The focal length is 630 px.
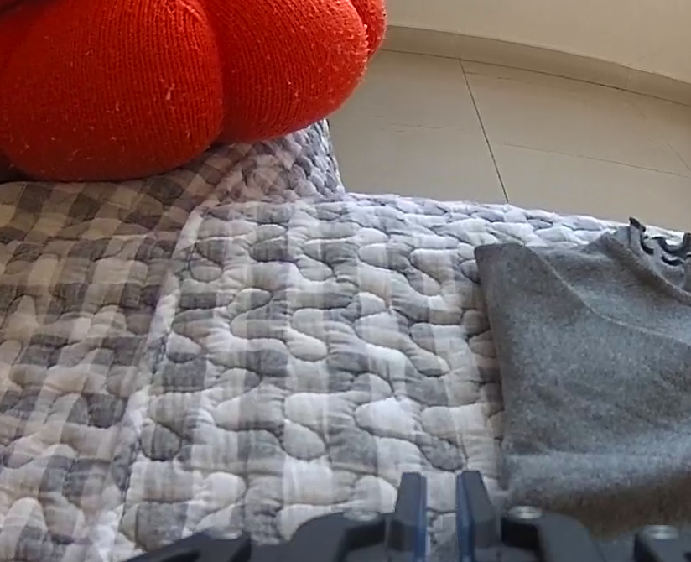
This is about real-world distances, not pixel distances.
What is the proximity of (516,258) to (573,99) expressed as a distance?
5.836 ft

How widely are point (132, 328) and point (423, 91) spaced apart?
160.8cm

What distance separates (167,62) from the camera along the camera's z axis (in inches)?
11.95

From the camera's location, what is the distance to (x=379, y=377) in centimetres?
22.9

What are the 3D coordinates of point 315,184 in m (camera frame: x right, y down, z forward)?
(-0.023, -0.074, 0.475)

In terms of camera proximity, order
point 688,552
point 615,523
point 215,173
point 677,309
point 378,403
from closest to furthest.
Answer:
point 688,552
point 615,523
point 378,403
point 677,309
point 215,173

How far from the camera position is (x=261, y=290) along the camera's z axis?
10.18 inches

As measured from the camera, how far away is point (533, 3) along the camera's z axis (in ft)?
6.292

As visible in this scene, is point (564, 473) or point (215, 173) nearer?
point (564, 473)

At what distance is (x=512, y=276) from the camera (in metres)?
0.268

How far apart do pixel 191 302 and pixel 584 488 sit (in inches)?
6.48

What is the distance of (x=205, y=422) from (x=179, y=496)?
0.030 metres

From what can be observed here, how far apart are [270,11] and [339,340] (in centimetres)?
20.7

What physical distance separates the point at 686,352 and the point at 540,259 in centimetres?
7.9

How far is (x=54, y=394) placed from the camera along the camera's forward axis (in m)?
0.219

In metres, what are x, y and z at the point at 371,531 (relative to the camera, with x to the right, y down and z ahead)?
(0.004, 0.041, 0.098)

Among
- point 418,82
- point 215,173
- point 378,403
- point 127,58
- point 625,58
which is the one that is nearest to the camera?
point 378,403

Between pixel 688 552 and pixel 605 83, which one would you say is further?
pixel 605 83

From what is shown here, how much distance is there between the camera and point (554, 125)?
1624mm

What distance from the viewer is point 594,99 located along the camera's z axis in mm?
1880

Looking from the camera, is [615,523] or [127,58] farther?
[127,58]

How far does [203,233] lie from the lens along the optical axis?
0.938 ft

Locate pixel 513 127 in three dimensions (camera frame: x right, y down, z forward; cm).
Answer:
(43.1, -41.1, 157.6)
